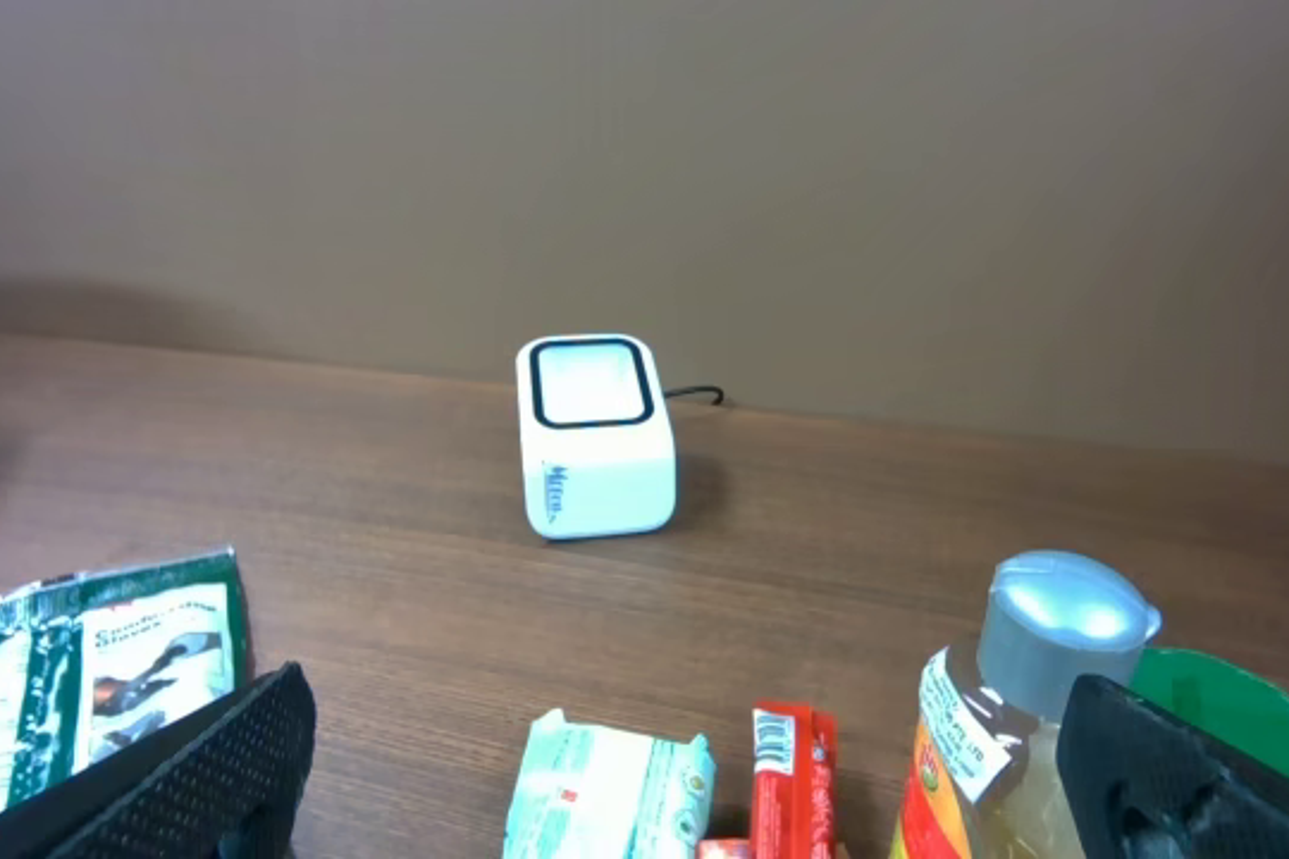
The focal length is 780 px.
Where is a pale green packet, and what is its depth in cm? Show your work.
Location: (612, 788)
Edges: (518, 781), (707, 812)
Size in the image = √((707 − 518)² + (812 − 781)²) = 192 px
Real size ≈ 6.8 cm
Distance from the camera = focal length × real size / size in the image = 780 × 6.8 / 192 = 27.6 cm
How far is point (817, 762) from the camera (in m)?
0.285
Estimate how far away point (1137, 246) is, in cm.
53.2
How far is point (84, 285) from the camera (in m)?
0.741
